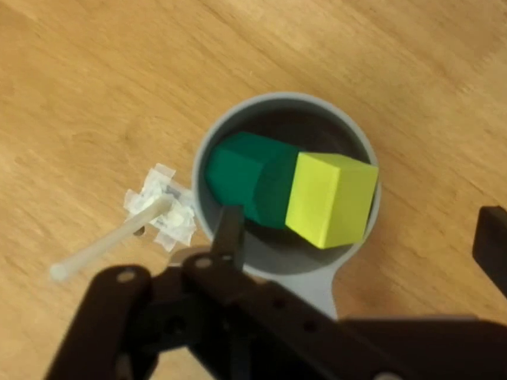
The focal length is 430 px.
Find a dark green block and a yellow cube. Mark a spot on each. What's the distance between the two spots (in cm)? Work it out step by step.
Dark green block: at (250, 161), depth ~ 19.2 cm
Yellow cube: at (335, 178), depth ~ 17.6 cm
Gap across the image ~ 3.6 cm
Depth gap = 19.2 - 17.6 = 1.6 cm
Straight-line distance = sqrt(gap across the image**2 + depth gap**2) = sqrt(3.6**2 + 1.6**2) = 3.9 cm
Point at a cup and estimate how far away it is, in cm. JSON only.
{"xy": [295, 118], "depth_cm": 24.0}
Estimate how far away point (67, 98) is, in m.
0.265
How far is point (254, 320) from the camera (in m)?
0.087
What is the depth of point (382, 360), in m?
0.074
